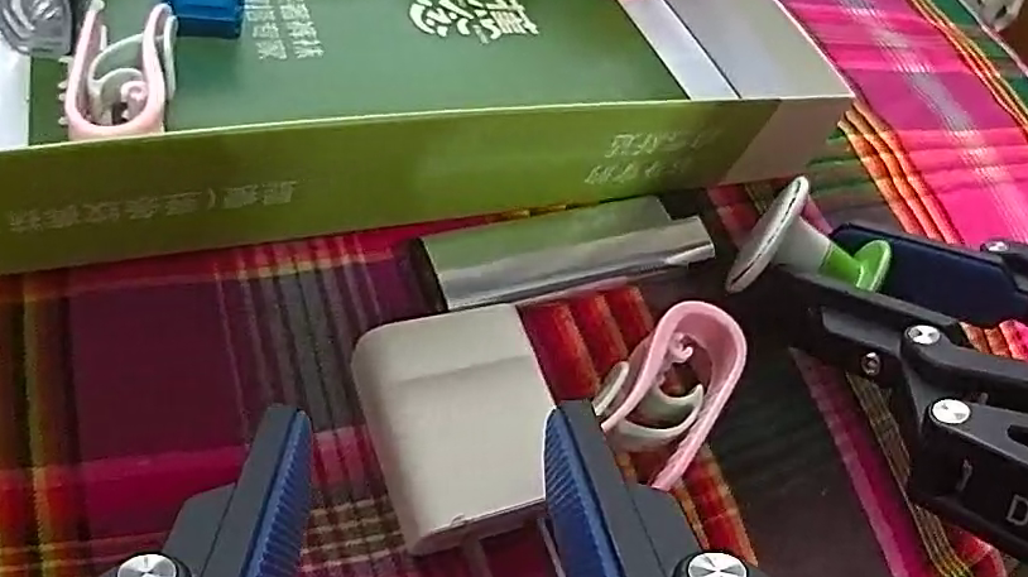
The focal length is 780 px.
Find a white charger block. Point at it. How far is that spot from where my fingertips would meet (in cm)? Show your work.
Where the fingertips would meet: pixel (420, 427), depth ~ 13.1 cm
White charger block: pixel (456, 399), depth ~ 13.6 cm
Ahead = object depth - fingertip depth = 13.6 - 13.1 = 0.5 cm
Right of the fingertips ~ 0.6 cm
Down from the fingertips ~ -0.4 cm
Distance = sqrt(ahead**2 + right**2 + down**2) = sqrt(0.5**2 + 0.6**2 + (-0.4)**2) = 0.9 cm
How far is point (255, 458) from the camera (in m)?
0.102
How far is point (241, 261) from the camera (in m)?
0.164
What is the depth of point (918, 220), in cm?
22.4
